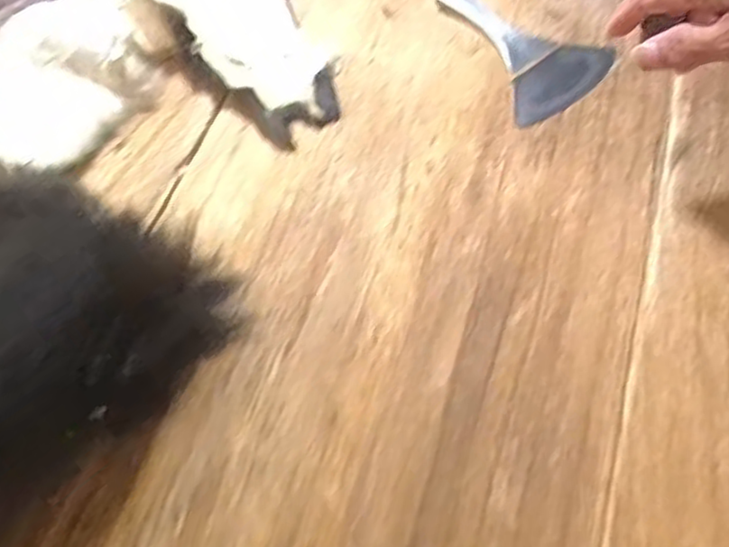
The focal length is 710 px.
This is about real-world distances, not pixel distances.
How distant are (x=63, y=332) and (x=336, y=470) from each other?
0.531ft

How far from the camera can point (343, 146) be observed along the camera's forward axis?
0.49m

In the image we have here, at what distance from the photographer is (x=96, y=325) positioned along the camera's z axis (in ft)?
1.31

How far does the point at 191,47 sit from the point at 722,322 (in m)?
0.40

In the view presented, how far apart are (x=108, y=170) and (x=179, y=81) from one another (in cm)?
8.8

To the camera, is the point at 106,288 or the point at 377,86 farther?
the point at 377,86

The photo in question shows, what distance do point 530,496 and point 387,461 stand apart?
0.07 metres

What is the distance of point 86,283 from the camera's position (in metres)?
0.40

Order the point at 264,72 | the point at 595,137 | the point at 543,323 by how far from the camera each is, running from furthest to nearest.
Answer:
the point at 264,72 → the point at 595,137 → the point at 543,323

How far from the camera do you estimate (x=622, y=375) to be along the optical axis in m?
0.39

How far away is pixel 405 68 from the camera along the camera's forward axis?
0.51m

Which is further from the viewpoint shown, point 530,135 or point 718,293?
point 530,135

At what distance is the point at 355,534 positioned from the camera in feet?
1.22

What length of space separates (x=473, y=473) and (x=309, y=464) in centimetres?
8.7

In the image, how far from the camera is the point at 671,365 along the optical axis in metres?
0.39

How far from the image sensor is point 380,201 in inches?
18.10

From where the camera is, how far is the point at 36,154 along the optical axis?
603 mm

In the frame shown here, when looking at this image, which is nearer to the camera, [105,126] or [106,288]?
[106,288]

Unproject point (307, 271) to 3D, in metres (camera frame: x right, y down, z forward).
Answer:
(-0.035, -0.003, 0.446)

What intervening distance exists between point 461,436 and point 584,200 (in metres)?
0.17

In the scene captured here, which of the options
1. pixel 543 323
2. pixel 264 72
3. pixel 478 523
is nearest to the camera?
pixel 478 523

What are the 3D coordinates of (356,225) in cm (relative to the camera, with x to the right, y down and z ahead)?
(-0.5, -3.2, 45.6)

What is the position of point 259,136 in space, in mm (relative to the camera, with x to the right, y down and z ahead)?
(-74, -98, 501)
